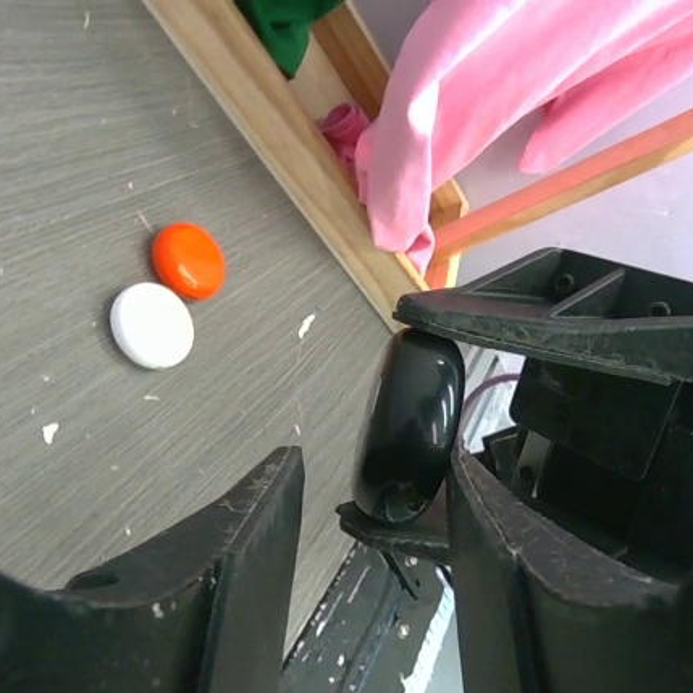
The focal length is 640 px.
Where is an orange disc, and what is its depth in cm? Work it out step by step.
Pixel: (188, 254)
Edges: (188, 223), (188, 298)
Apparent size = 298 - 223 = 75 px
Real size ~ 4.7 cm
Depth = focal length * real size / apparent size = 640 * 4.7 / 75 = 40.1 cm
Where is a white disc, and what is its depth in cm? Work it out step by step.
Pixel: (151, 322)
Edges: (132, 286), (172, 365)
Apparent size = sqrt((172 - 132)**2 + (365 - 286)**2) = 89 px
Real size ~ 4.8 cm
Depth = focal length * real size / apparent size = 640 * 4.8 / 89 = 34.5 cm
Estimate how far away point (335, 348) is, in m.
0.528
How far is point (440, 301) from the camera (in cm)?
14.9
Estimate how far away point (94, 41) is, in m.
0.397
